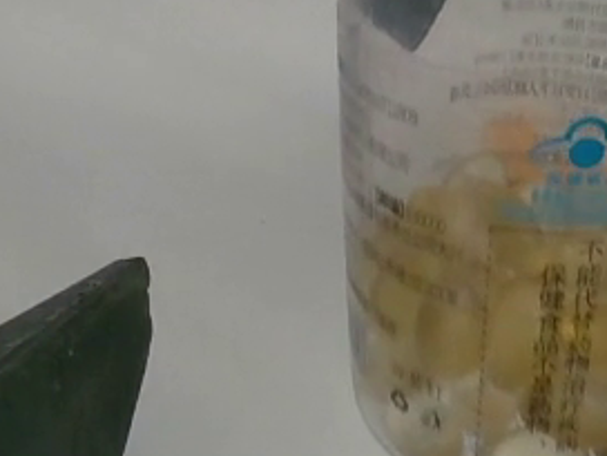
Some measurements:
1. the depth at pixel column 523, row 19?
8.4 cm from the camera.
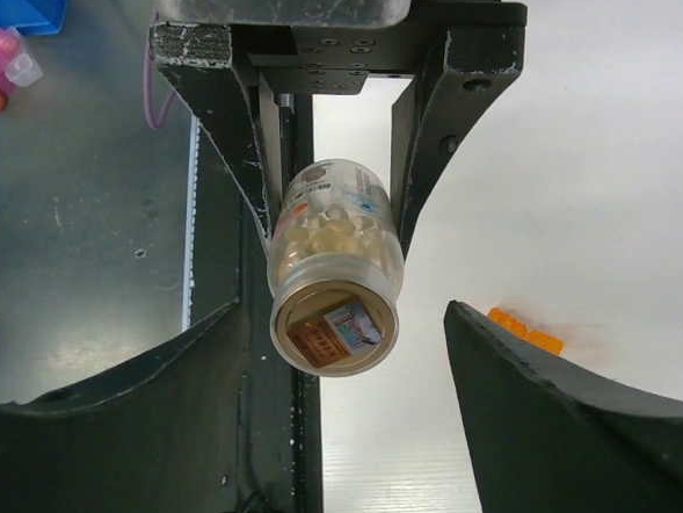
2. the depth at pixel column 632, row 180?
46.0 cm from the camera.
